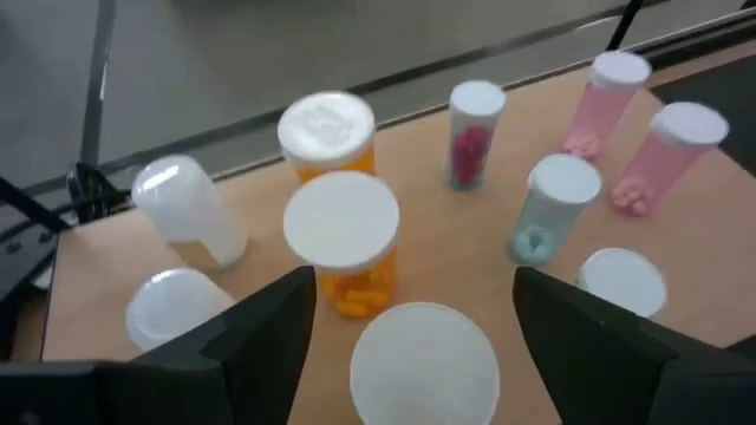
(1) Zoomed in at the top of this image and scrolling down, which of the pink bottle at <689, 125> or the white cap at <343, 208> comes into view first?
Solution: the pink bottle
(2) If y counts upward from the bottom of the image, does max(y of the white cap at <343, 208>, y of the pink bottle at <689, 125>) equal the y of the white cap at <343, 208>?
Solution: no
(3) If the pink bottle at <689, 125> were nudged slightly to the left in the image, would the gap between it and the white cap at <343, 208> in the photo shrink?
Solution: yes
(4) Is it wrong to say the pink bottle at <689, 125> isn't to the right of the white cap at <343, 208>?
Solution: yes
